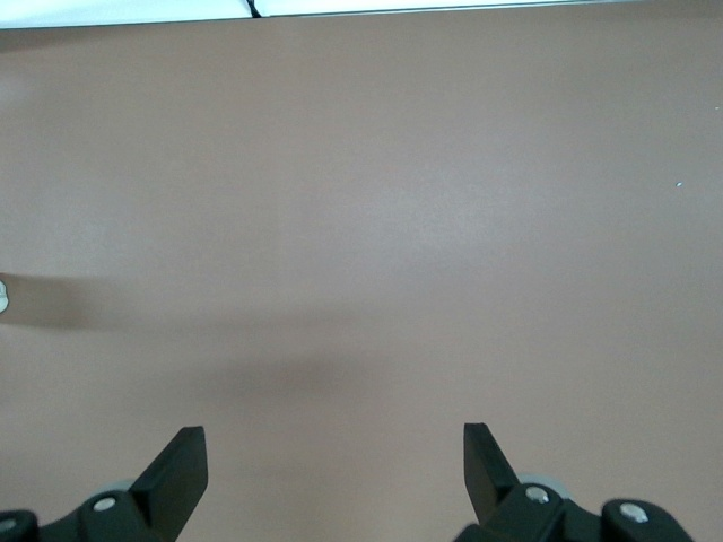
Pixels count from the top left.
I want to know how far point (600, 232) is from the camera. -> approximately 63.1 cm
Range to point (145, 159)? -> approximately 63.6 cm
Give me the depth of point (420, 88). -> approximately 62.5 cm
Report the depth value at point (672, 120). -> approximately 62.2 cm
Camera-to-point (627, 295) range? -> approximately 63.5 cm
